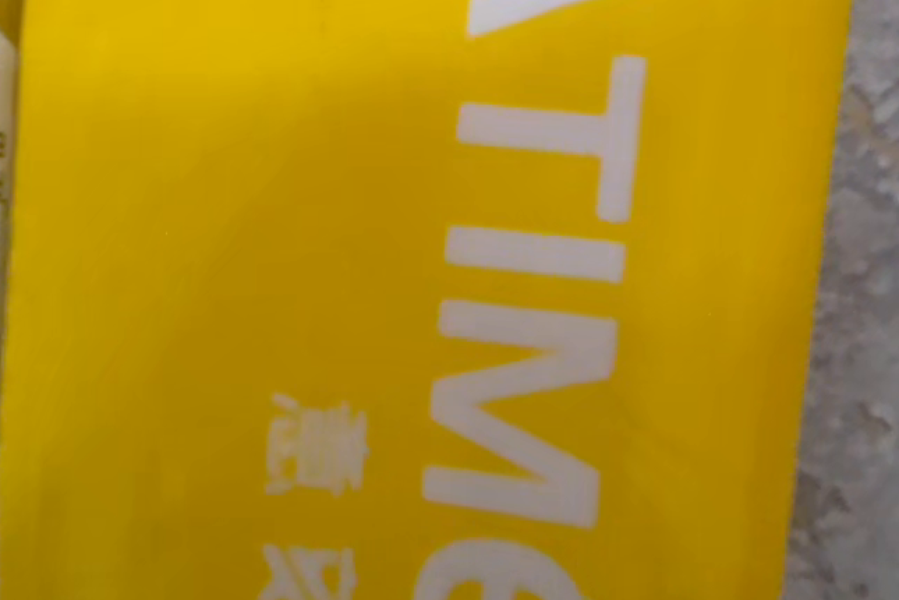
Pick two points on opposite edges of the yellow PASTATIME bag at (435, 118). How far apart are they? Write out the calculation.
True size ≈ 7.7 cm
Opposite edges: (24, 89), (831, 146)
Size in pixels = √((831 − 24)² + (146 − 89)²) = 809 px
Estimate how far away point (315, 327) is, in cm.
8.6
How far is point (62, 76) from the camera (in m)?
0.10
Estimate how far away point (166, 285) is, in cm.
9.0
